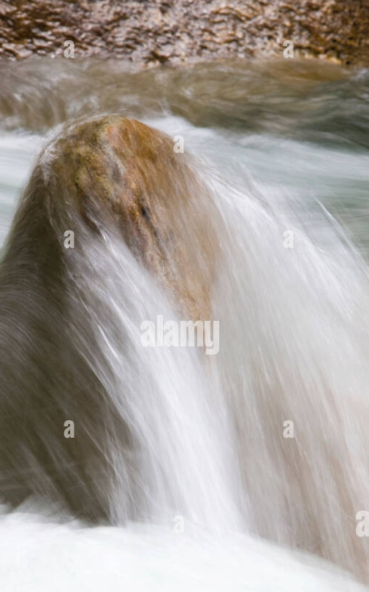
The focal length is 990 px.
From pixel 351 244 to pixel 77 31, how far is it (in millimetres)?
3061

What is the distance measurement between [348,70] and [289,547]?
4.19 metres

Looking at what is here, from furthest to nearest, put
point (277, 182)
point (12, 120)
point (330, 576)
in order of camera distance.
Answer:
point (12, 120), point (277, 182), point (330, 576)

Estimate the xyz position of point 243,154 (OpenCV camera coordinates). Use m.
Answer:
(0.30, -0.71, 5.01)

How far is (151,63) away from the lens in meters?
5.87

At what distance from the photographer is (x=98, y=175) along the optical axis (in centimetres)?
271

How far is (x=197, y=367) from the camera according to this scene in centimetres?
281

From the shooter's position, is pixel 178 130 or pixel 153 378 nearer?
pixel 153 378

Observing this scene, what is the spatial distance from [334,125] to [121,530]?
332 centimetres

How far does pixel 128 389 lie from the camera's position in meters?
2.75

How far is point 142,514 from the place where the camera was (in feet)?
8.66

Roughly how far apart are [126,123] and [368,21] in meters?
4.06

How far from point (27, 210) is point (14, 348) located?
0.40 meters

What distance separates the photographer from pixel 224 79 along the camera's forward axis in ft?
19.0

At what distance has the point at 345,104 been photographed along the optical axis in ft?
18.3

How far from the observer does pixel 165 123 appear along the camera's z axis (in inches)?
212

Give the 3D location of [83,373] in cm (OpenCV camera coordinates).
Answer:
(-28, 22, 275)

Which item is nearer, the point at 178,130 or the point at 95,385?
the point at 95,385

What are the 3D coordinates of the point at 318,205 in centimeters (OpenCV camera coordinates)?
(55, -37, 409)

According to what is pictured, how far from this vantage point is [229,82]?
19.0 feet

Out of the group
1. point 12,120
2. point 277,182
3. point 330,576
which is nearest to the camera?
point 330,576

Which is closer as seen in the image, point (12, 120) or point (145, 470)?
point (145, 470)

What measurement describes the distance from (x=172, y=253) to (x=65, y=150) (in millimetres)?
415
